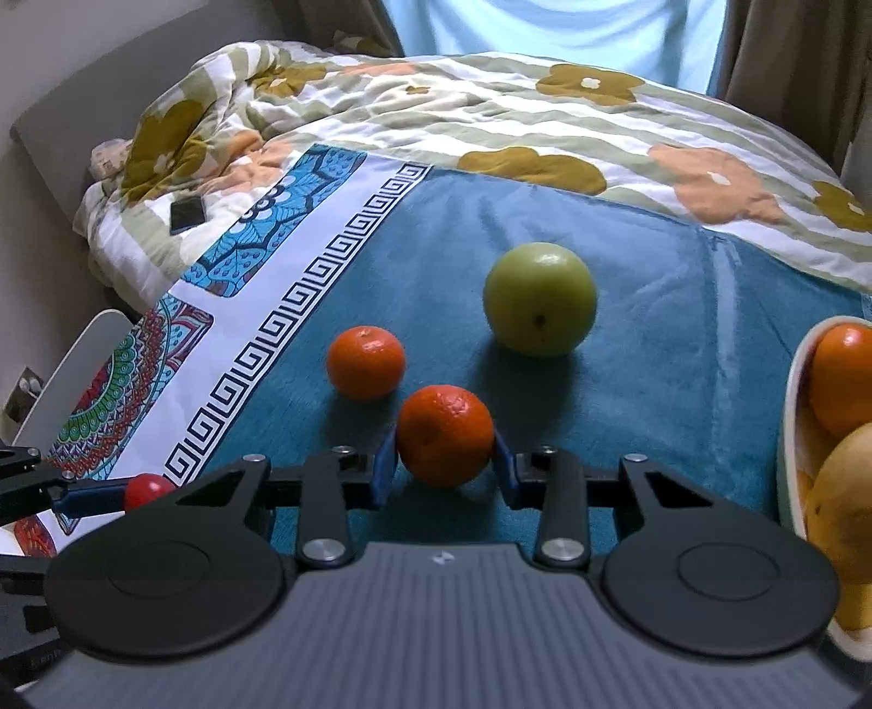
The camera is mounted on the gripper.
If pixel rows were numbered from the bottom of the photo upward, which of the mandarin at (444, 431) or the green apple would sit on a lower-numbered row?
the mandarin
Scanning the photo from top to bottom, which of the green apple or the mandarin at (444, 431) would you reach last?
the mandarin
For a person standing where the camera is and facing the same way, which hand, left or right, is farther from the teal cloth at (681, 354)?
left
